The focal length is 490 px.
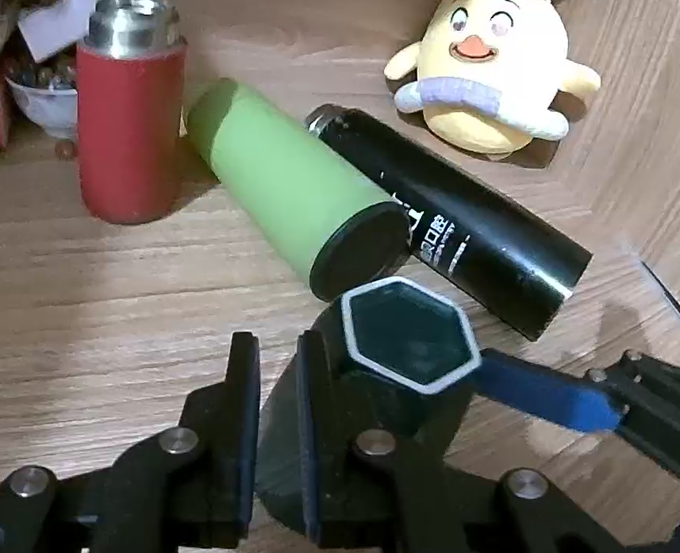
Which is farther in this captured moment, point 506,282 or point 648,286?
point 648,286

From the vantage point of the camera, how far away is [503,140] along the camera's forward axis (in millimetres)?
420

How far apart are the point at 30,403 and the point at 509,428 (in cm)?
22.6

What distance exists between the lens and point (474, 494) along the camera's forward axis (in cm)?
7.5

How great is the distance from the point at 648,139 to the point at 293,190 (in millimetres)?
351

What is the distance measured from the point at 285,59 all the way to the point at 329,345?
38.4cm

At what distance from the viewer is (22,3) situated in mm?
240

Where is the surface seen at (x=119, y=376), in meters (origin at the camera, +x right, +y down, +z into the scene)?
(-0.096, 0.046, 0.196)

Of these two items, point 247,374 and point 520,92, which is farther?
point 520,92

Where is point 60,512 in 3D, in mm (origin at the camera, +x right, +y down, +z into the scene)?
(-44, 41, 64)

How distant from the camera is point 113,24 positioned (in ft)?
0.63

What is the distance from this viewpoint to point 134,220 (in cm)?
26.7

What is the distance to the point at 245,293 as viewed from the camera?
255 millimetres

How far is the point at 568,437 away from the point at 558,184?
1.063 feet

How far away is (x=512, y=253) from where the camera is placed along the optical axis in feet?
0.85

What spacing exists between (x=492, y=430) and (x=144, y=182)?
22.8 centimetres

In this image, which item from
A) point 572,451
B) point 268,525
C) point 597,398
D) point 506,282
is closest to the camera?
point 597,398

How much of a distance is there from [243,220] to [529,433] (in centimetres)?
21.0

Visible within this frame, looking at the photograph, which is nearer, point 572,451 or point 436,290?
point 572,451

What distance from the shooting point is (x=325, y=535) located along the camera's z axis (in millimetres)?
71

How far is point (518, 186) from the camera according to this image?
44.7 centimetres

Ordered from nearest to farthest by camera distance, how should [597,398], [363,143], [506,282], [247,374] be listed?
[247,374], [597,398], [506,282], [363,143]

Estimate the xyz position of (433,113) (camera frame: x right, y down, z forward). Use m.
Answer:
(0.091, -0.151, 0.436)
